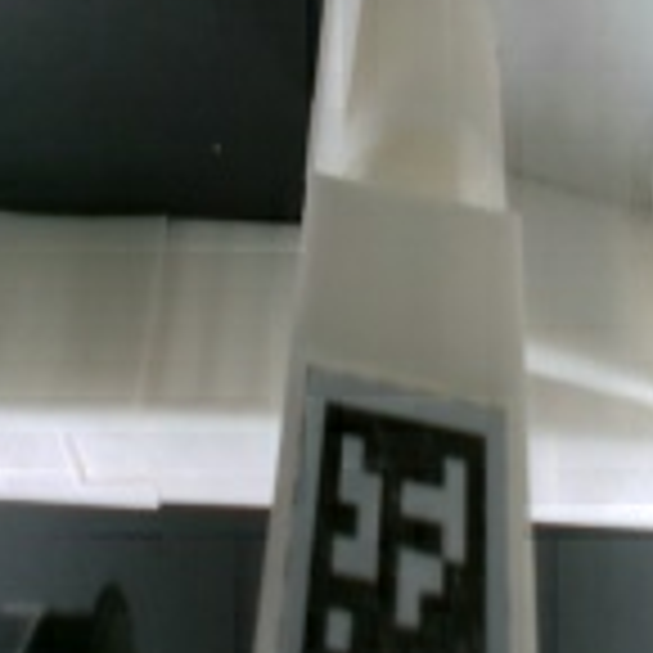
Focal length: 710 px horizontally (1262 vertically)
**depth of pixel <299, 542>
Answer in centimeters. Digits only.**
8.6

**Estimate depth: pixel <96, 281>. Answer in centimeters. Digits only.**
16.5

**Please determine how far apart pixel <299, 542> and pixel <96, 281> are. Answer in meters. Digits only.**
0.095

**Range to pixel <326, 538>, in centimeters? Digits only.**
8.6

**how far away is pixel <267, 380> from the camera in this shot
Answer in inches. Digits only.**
6.0

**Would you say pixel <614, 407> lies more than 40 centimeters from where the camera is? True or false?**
False

